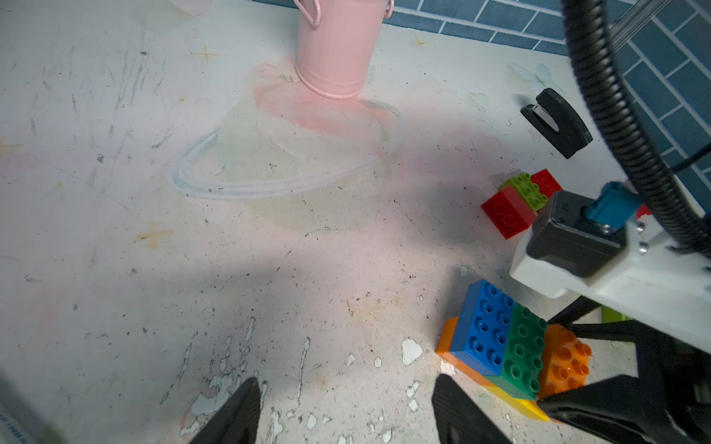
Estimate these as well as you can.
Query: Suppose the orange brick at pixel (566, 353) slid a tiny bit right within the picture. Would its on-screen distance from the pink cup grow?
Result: yes
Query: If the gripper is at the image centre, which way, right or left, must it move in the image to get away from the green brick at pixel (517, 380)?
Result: left
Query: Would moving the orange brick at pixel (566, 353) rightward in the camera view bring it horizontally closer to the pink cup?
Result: no
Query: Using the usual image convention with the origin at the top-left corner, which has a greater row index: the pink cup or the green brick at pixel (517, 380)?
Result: the green brick
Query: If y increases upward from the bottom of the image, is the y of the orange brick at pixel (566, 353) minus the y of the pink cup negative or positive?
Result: negative
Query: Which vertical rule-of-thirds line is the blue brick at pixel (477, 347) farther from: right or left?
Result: left
